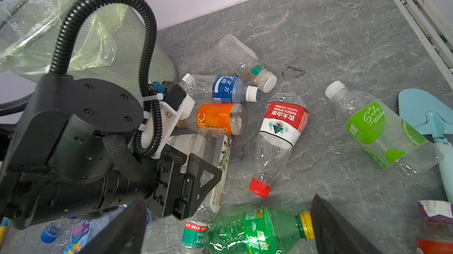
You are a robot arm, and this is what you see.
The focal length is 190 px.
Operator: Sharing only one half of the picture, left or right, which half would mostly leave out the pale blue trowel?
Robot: Left
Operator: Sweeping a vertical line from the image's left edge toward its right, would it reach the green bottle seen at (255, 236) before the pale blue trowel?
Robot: Yes
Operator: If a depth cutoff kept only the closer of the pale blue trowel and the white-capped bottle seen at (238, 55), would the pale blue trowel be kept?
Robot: Yes
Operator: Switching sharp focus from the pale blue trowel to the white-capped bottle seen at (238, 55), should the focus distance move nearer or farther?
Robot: Farther
